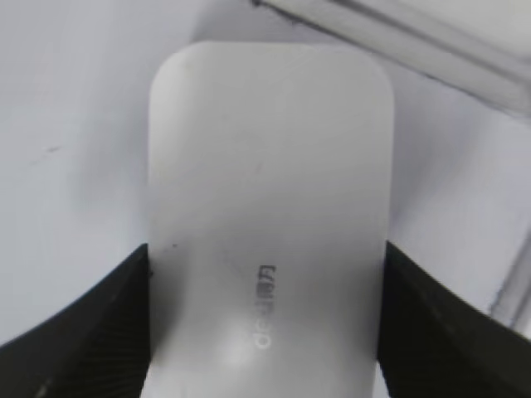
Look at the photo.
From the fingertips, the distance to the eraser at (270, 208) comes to 27 mm.
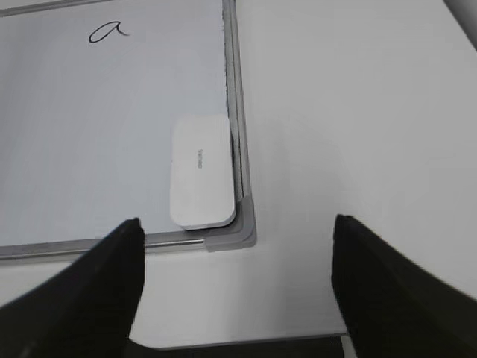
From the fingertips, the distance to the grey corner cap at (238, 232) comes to 228 mm.
